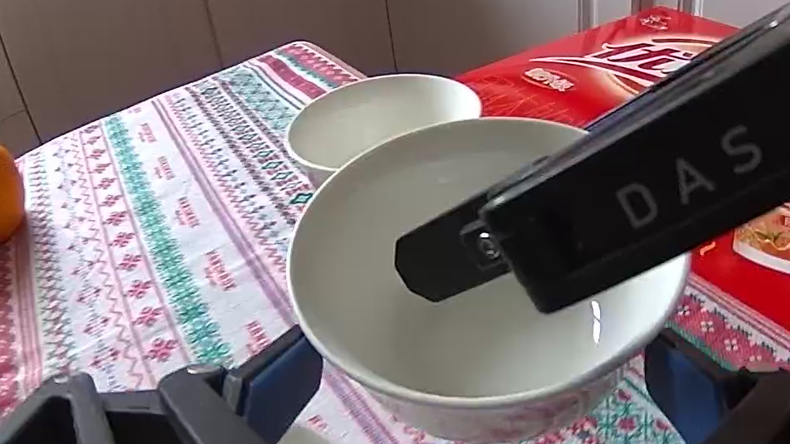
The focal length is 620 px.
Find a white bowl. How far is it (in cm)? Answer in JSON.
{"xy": [360, 115], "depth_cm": 37.9}
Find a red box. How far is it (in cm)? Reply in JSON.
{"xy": [572, 78], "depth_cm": 49.9}
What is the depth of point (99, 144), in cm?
45.1
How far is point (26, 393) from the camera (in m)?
0.24
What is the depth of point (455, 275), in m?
0.13
